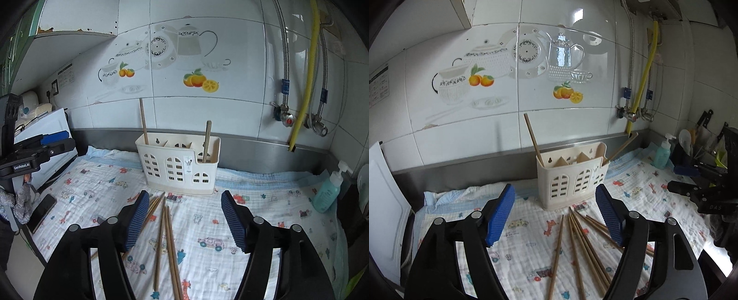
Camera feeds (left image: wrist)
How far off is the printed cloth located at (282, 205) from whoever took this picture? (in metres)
about 0.297 m
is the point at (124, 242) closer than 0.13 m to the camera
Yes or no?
yes
